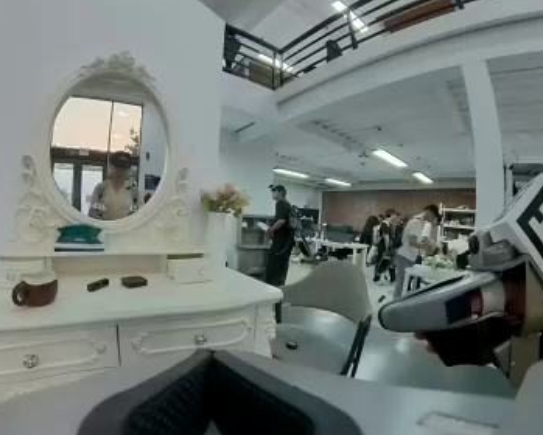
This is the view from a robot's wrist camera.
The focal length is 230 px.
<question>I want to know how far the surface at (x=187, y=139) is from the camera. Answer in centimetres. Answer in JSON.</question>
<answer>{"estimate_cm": 92.6}</answer>
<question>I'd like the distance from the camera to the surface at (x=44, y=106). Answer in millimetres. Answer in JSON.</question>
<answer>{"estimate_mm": 538}</answer>
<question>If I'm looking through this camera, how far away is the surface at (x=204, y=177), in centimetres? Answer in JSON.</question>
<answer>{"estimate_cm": 99.1}</answer>
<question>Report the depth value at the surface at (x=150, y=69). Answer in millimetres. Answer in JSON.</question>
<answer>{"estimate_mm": 798}</answer>
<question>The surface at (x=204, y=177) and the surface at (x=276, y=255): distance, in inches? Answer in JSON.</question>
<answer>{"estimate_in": 106.2}</answer>
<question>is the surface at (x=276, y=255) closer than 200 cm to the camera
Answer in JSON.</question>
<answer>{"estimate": false}</answer>
